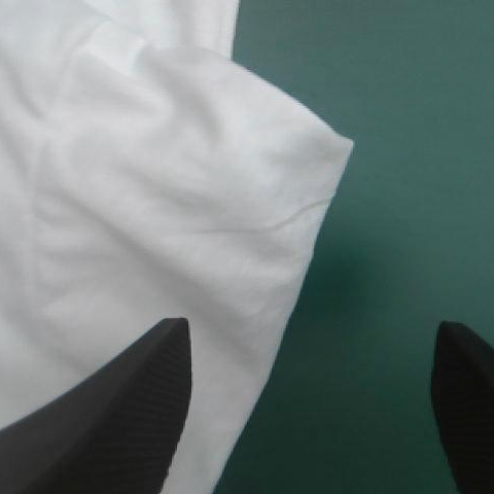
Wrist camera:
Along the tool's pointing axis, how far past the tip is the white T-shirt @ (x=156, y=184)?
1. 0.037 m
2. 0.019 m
1

